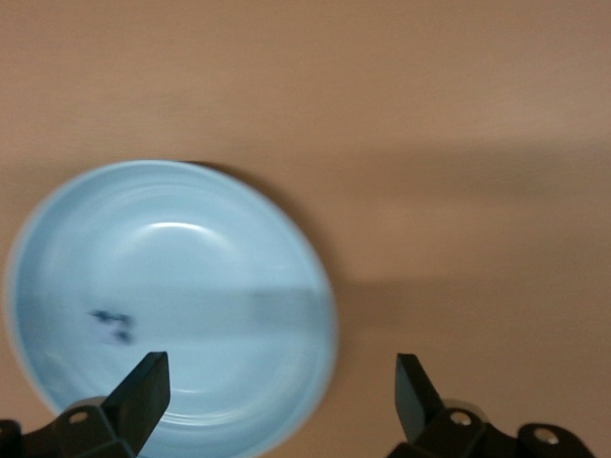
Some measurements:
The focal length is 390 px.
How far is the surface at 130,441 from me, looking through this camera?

0.118 metres

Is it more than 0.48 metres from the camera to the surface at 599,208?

no

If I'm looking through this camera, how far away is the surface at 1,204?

0.249 metres

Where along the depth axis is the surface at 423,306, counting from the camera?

0.242 metres

